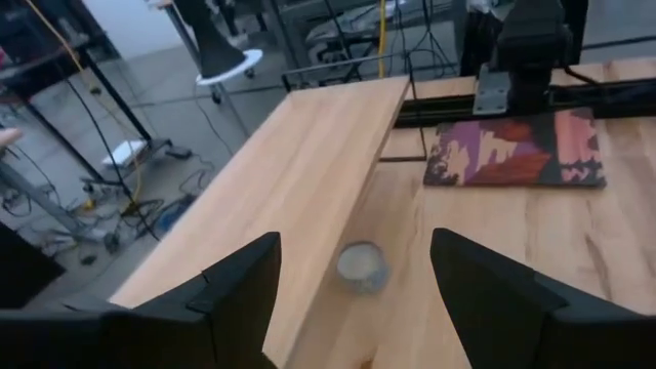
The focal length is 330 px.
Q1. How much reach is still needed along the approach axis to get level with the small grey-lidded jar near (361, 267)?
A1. ~23.0 centimetres

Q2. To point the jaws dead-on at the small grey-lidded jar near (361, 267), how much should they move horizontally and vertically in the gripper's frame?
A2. right by 2.4 centimetres, down by 15.9 centimetres

